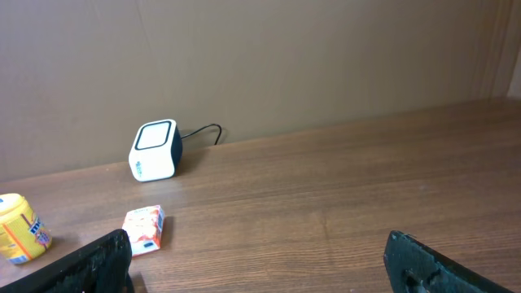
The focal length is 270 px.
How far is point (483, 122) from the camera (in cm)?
50.6
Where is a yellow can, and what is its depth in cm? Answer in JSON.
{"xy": [26, 239], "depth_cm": 37.8}
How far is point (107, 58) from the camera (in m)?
0.573
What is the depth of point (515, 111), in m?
0.523
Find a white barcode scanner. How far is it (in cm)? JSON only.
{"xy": [155, 155], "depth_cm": 52.0}
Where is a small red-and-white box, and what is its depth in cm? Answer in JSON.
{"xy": [143, 219], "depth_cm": 37.9}
